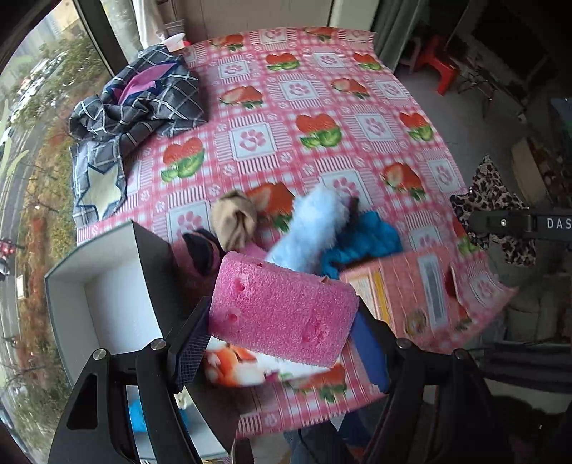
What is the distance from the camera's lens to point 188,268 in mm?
255

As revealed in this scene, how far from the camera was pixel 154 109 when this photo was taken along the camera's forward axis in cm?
30.5

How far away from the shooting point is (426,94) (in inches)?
47.08

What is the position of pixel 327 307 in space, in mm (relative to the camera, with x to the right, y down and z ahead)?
(21, 28, 94)

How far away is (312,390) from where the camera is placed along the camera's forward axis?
0.838ft

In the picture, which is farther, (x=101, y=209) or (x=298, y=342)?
(x=101, y=209)

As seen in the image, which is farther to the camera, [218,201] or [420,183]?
[420,183]

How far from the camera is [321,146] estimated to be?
34.5 centimetres

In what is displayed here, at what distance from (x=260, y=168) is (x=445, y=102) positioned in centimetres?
203.8

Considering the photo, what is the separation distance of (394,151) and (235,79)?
372 mm

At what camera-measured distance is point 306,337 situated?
93mm

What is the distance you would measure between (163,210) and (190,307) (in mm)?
157

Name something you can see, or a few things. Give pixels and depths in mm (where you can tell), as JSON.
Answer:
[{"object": "pink printed carton", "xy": [411, 288]}, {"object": "pink sponge block", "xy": [282, 313], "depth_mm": 94}, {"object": "bright blue cloth", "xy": [368, 239], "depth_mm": 274}, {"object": "table", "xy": [321, 88], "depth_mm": 383}, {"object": "beige rolled sock", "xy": [233, 220], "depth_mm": 247}, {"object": "open grey box", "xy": [100, 285], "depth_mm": 269}]

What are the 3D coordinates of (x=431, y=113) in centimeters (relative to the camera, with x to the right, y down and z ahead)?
(112.7, -97.0, 113.8)

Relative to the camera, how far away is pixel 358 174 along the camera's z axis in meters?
0.336

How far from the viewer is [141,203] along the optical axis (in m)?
0.310

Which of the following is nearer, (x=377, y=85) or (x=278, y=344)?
(x=278, y=344)

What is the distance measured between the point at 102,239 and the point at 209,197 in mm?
170
